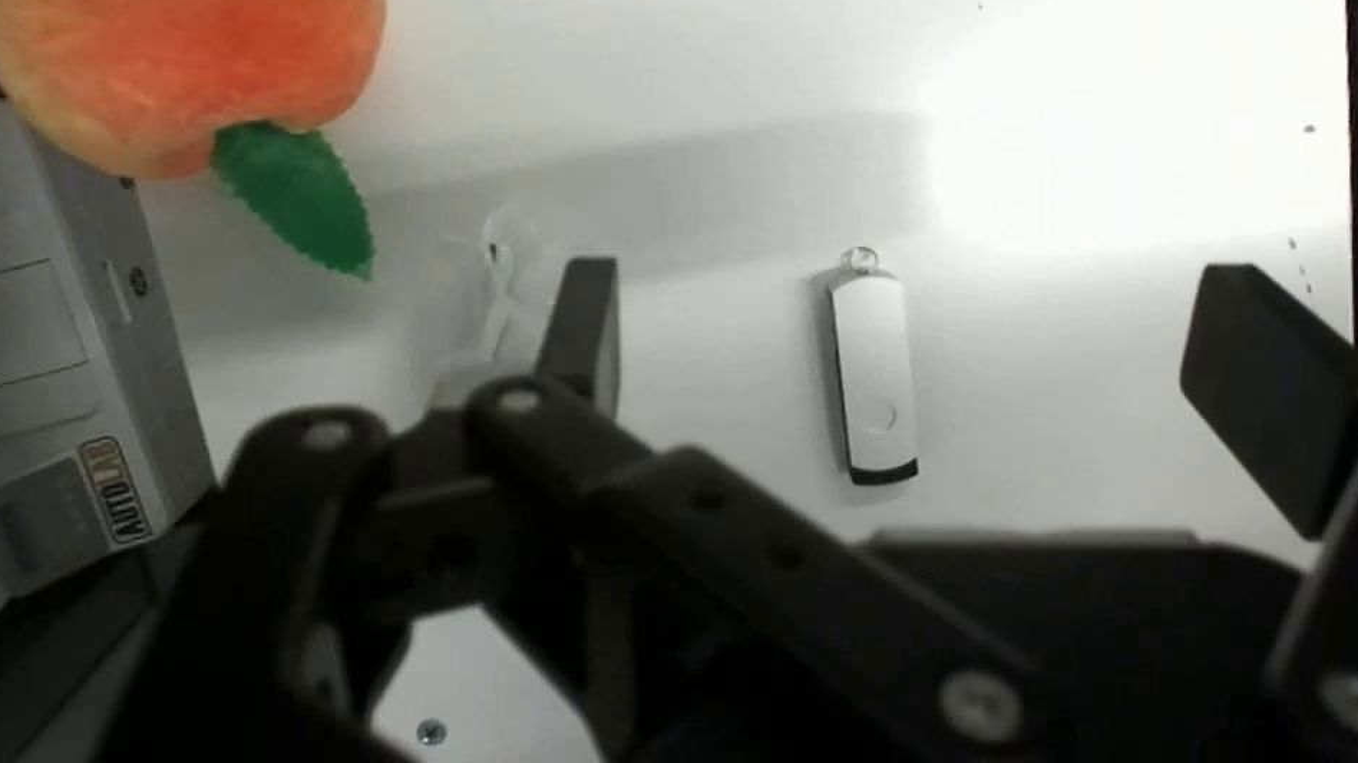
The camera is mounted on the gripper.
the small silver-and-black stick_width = 20 mm
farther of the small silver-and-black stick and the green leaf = the small silver-and-black stick
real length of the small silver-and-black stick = 61 mm
